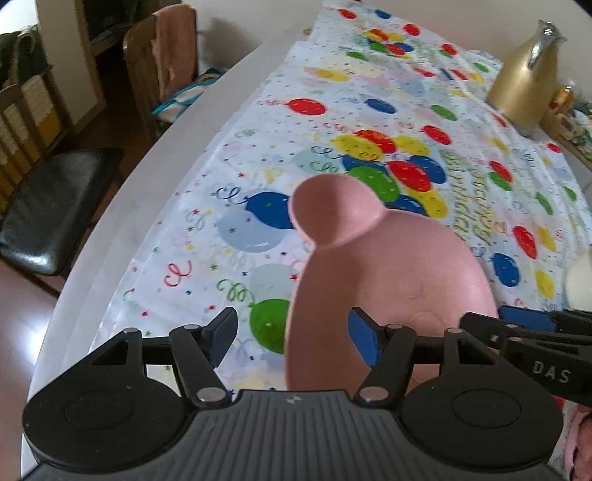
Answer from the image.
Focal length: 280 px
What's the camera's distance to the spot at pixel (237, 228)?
Estimated at 21.6 centimetres.

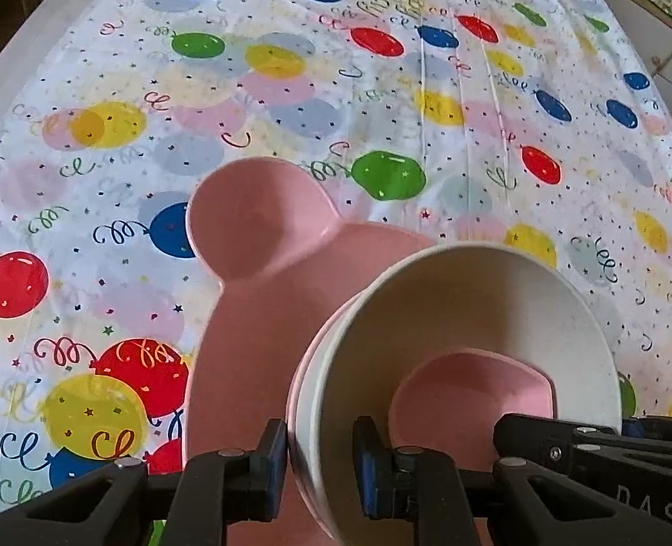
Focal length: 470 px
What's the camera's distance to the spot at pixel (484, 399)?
Estimated at 16.0 centimetres.

